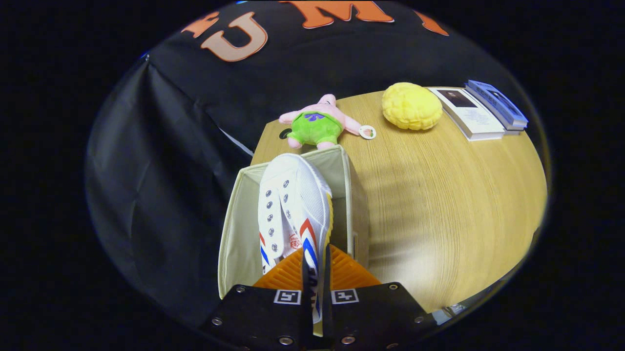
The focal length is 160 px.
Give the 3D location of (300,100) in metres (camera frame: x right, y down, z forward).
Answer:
(-0.081, -0.453, 0.678)

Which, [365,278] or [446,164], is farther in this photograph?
[446,164]

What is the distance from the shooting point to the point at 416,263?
0.211 metres

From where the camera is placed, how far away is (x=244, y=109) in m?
0.720

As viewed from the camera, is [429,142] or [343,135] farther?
[343,135]

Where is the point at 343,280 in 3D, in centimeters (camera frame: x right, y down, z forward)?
(1.7, 7.2, 8.4)

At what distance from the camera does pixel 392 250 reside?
246 millimetres

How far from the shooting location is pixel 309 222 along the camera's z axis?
12.9 cm

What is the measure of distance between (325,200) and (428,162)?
0.992 feet

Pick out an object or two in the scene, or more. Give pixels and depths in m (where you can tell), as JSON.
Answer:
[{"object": "open storage box", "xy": [349, 195]}, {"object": "white shoe", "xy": [293, 204], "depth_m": 0.141}]

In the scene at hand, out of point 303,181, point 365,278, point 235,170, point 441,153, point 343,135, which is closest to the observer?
point 365,278

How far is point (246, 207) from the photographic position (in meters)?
0.283

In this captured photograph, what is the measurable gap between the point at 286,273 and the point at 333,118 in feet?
1.256

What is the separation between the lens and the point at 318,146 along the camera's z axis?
15.12 inches

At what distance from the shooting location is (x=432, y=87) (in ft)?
1.245

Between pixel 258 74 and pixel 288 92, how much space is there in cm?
18.5

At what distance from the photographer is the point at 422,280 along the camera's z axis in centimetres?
18.5

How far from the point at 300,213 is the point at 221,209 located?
0.799m
